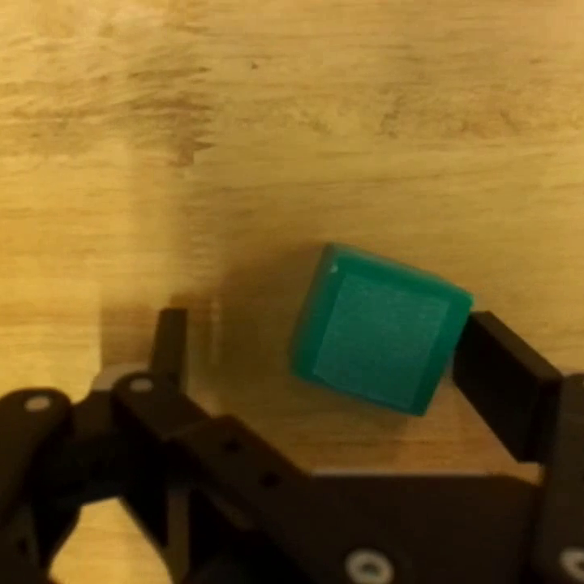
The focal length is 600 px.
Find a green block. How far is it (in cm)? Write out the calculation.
Position in the image: (380, 334)
Edges: (304, 305), (453, 356)
Size in the image = √((453 - 304)² + (356 - 305)²) = 157 px
Actual size ≈ 3.5 cm
Distance from the camera = focal length × actual size / size in the image = 600 × 3.5 / 157 = 13.4 cm
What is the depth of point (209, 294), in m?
0.160
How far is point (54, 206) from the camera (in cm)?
16.0
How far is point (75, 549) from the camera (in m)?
0.176
